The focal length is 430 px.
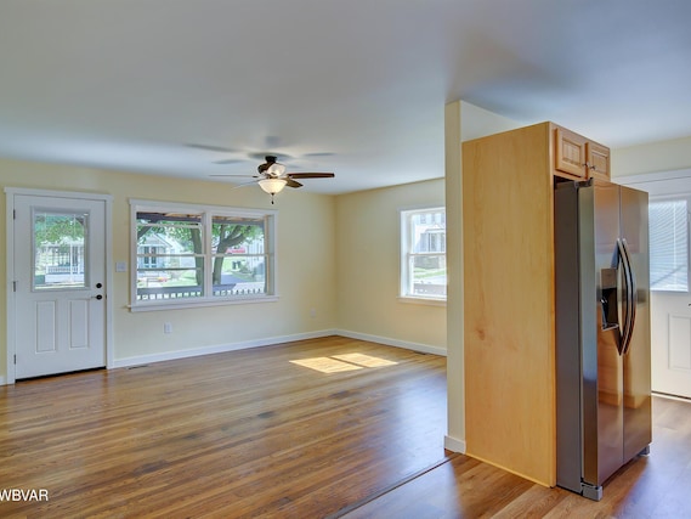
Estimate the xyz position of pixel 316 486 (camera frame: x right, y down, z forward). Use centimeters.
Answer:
(-17, 133, 252)

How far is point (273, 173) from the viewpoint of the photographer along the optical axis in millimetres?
4195

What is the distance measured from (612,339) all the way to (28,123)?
440cm

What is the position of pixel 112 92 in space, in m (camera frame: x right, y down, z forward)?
(-1.52, -1.08, 2.78)

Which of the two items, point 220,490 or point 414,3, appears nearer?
point 414,3

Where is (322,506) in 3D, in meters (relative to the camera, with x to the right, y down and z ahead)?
(-0.13, 1.33, 2.32)

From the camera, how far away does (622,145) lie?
4.19m

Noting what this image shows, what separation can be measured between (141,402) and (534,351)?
3.41 meters

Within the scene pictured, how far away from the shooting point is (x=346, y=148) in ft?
14.0

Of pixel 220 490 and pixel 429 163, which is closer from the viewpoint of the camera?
pixel 220 490

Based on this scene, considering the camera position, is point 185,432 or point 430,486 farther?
point 185,432

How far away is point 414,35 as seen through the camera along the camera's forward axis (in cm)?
211

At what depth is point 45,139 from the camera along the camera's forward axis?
377cm

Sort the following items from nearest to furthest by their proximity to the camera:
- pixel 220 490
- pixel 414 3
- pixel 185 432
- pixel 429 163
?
pixel 414 3
pixel 220 490
pixel 185 432
pixel 429 163

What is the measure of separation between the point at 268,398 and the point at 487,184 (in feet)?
9.08

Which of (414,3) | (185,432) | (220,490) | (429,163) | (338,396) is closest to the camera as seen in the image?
(414,3)

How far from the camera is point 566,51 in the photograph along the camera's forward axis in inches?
89.9

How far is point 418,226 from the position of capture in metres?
6.25

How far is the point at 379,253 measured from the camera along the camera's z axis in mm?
6679

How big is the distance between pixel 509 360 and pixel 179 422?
8.56ft

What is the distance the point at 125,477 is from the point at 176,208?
379 centimetres

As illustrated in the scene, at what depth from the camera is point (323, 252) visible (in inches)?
287

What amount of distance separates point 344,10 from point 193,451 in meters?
2.85
